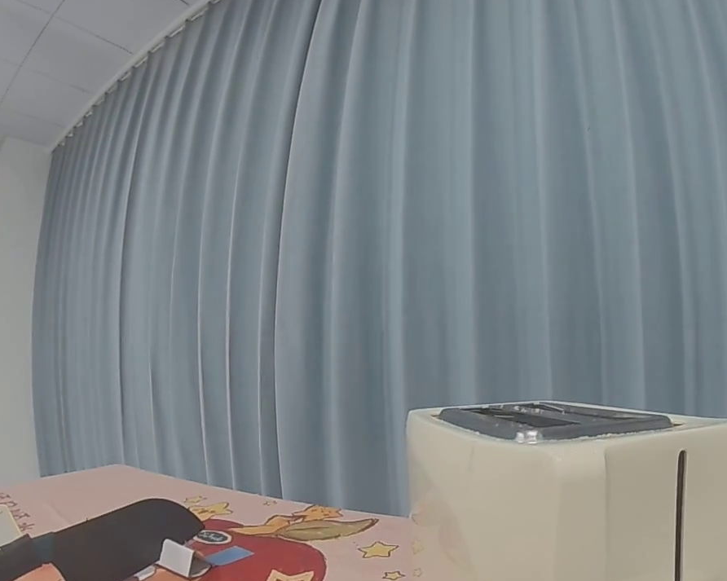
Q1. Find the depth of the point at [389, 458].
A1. approx. 3.7 feet

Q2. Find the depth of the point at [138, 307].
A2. approx. 6.6 feet

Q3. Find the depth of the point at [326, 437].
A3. approx. 4.1 feet

